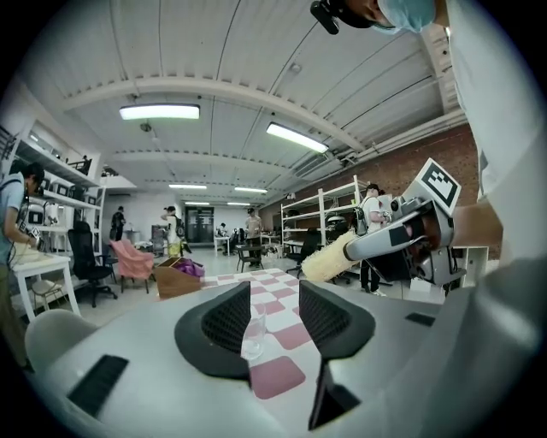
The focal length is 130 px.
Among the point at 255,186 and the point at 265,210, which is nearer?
the point at 255,186

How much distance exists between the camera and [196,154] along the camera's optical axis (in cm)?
269.4

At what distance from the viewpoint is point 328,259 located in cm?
15.3

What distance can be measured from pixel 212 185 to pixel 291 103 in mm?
4173

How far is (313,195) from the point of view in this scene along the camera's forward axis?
4.152 metres

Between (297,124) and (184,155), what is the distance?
8.763 ft

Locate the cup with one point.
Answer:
(254,333)

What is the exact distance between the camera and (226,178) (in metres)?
4.325

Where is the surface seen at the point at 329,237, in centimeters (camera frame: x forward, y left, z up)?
(300.6, -135.8, -45.9)

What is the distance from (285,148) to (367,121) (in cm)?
185.3

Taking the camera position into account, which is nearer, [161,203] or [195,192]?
[161,203]

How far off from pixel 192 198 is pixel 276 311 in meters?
6.311

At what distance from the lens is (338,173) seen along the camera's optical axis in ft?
10.500

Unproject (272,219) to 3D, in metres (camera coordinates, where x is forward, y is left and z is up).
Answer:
(5.659, 0.089, -0.030)

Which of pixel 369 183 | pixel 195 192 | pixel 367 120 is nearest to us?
pixel 367 120

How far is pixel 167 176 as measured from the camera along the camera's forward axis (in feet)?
11.596

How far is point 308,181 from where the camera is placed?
435.5 cm

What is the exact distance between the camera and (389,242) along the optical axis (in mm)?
118
